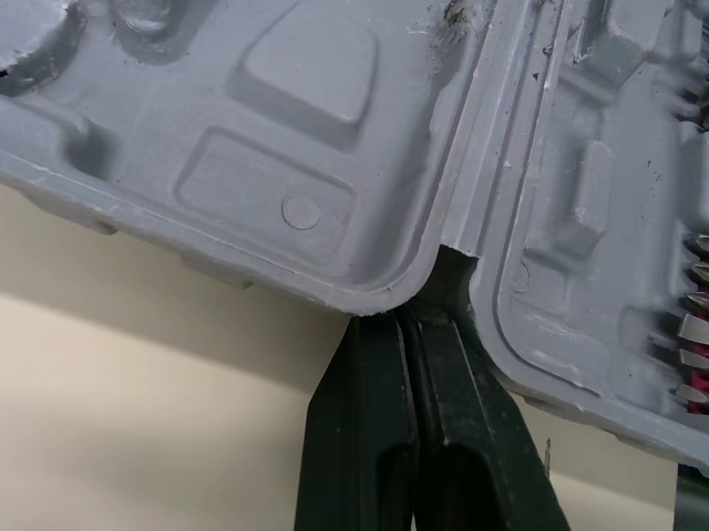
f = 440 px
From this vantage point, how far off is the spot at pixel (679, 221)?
about 12.0cm

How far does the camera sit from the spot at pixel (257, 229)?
about 8.3cm

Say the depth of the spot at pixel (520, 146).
about 8.7cm

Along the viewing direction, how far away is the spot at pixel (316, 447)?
about 5.8cm

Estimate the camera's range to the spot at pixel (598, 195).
about 10.4cm

